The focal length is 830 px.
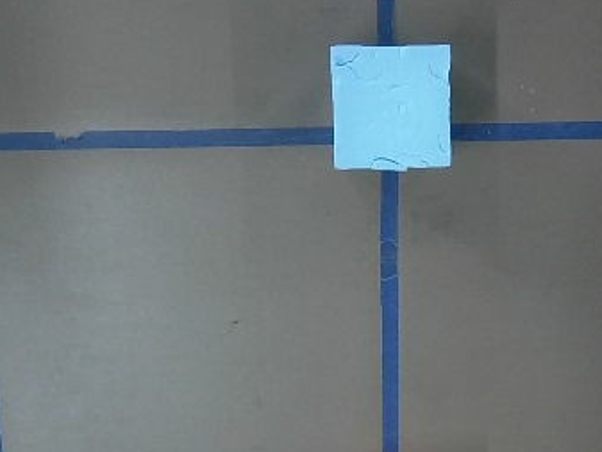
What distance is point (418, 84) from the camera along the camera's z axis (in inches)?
16.23

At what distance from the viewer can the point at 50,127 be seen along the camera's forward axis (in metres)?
0.486

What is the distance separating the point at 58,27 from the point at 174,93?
7.1 cm

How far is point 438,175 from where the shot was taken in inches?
18.76

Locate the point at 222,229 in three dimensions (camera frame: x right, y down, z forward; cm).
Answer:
(-4.5, 0.2, 48.8)

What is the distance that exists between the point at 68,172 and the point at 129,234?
48 millimetres

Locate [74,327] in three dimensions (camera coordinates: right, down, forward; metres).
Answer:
(-0.134, 0.061, 0.501)

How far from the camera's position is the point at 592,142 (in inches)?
18.45

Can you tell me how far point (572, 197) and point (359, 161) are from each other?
0.459 ft

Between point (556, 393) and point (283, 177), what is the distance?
0.691 feet

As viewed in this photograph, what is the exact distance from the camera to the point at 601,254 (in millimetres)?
477

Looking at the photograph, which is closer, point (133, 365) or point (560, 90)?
point (560, 90)

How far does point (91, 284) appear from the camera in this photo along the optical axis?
19.56 inches

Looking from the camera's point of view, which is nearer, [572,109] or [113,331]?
[572,109]

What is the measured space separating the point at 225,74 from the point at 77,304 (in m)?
0.161

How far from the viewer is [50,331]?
19.77 inches

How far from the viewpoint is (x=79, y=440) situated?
0.511 metres

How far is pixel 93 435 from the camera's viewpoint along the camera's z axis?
509mm

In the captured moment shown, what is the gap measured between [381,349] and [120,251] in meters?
0.164

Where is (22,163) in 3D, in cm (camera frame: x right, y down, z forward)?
(-15.7, -3.5, 49.0)

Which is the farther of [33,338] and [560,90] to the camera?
[33,338]
